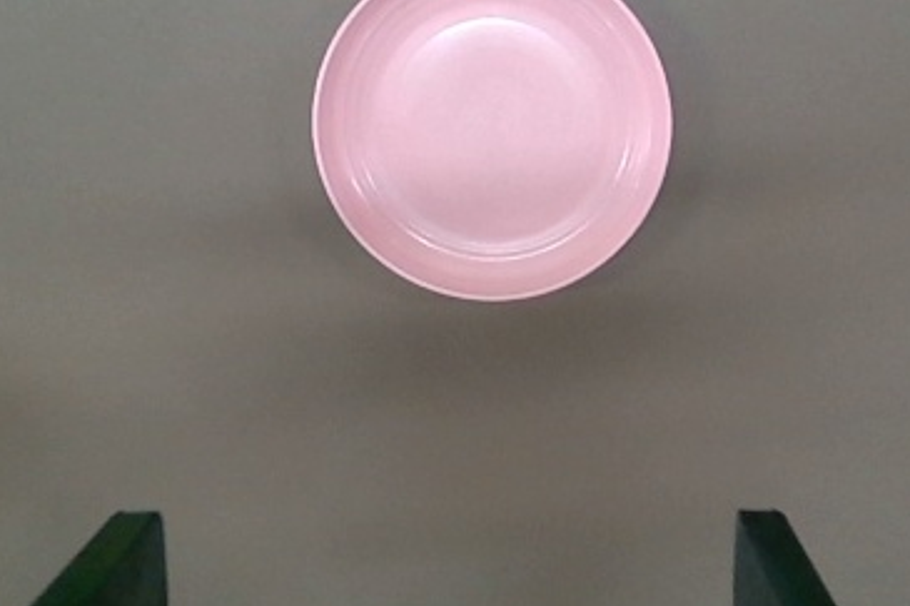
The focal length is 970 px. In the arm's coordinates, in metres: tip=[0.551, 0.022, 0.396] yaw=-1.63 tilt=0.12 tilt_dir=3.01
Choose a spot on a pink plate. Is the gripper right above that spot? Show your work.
Pink plate: at (492, 108)
Spot straight below the gripper: (501, 129)
Error right in the picture ≈ -0.006 m
Error up in the picture ≈ 0.012 m
Picture right, in the arm's axes = (cos(yaw), sin(yaw)) = (cos(-1.63), sin(-1.63)) = (-0.059, -0.998)
Picture up, in the arm's axes = (-sin(yaw), cos(yaw)) = (0.998, -0.059)
Move = error right · picture right + error up · picture up = -0.006 · (-0.059, -0.998) + 0.012 · (0.998, -0.059) = (0.012, 0.005) m
New position = tip + move = (0.551, 0.022) + (0.012, 0.005) = (0.563, 0.027) m
Length of the move = √(0.012² + 0.005²) = 0.013 m
Lined up (within 0.02 m)? 0.013 < 0.02, so yes
